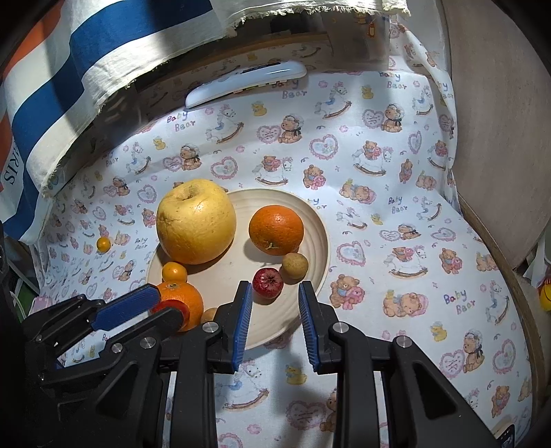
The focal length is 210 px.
### Compute the norm of the vector from the big yellow fruit at pixel (196,213) to the plate at pixel (217,279). Give it in millimeters. Tell me briefly.
Roughly 70 mm.

### Set the gripper width for the small dark red fruit at pixel (267,280): how wide is it, in millimeters? Tell me briefly.
Somewhere near 25 mm.

### Looking at the small brown round fruit at pixel (295,263), how wide is it, in millimeters? Tell me briefly.
roughly 22 mm

